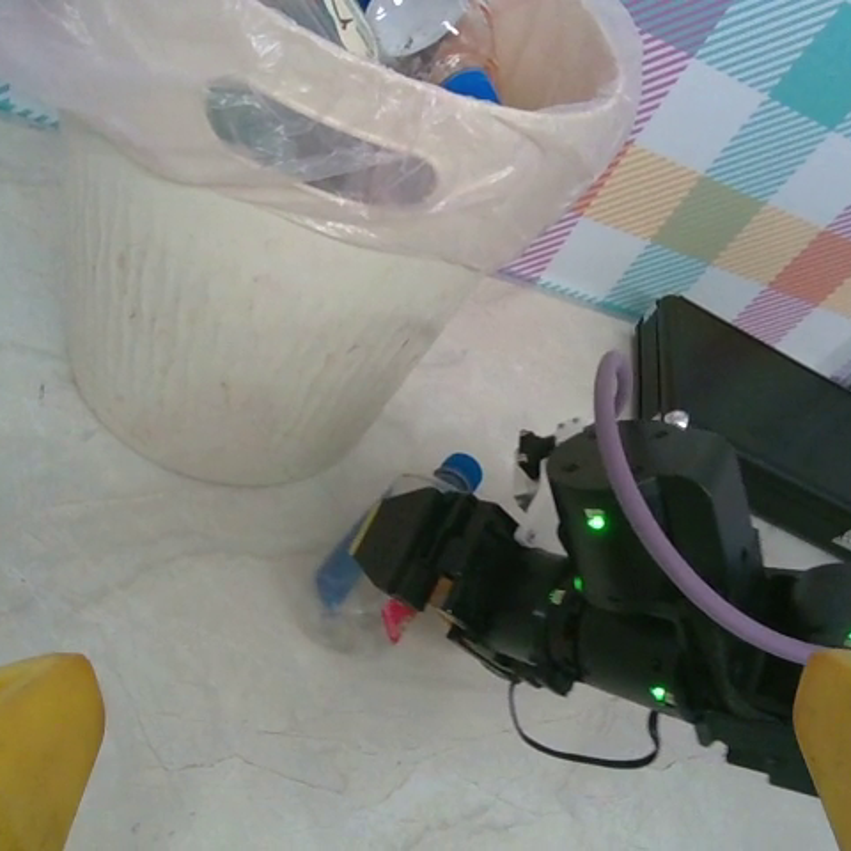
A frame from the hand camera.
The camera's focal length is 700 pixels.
Question: Should the bottle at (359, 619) go left or right, in this view, to end up in line with the gripper?
Answer: right

Question: In the camera's frame, what displacement brings the bottle at (359, 619) to where the blue cap at (474, 78) is? Give left/right, up/down and forward/back. I need it in mm.
Answer: right: 67; up: 285; back: 110

Question: Gripper fingertips to the bin at (252, 309), straight line: more than 200 mm?
Answer: yes

